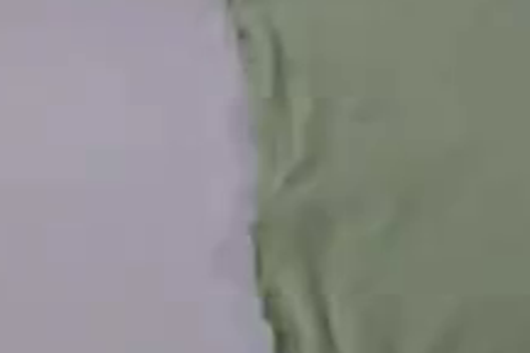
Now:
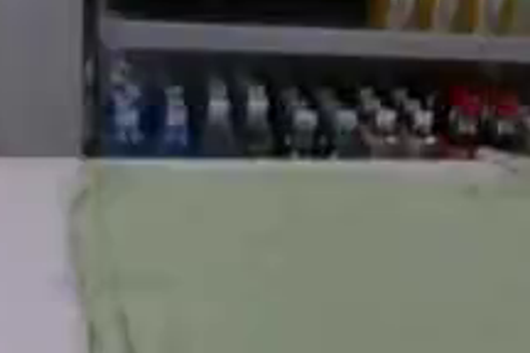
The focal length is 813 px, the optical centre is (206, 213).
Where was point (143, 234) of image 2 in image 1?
out of view
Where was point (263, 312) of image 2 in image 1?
[401, 9]
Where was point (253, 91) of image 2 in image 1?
out of view
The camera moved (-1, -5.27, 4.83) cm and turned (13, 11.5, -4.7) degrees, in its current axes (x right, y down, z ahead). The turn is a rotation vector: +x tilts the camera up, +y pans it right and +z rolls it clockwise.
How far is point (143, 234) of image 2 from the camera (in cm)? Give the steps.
Match in image 1: out of view, so can't triangulate
Depth by eye ≈ 48.3 cm
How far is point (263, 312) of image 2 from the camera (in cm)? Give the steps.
Match in image 1: (401, 9)
Lens distortion: small
Without the rotation = (401, 9) rotated by (-13, -11.5, 4.7) degrees = (238, 210)
Shift in y = 210 − 312 = -102 px
Pixels from centre = 210 − 213 = -3 px
Depth = (focal length × move down − pixels from centre × move ahead) ÷ shift = (813 × (-5.27) − (-3) × 4.83) ÷ (-102) = (-4284.51 − (-14.49)) ÷ (-102) = -4270.02 ÷ (-102) = 41.9 cm
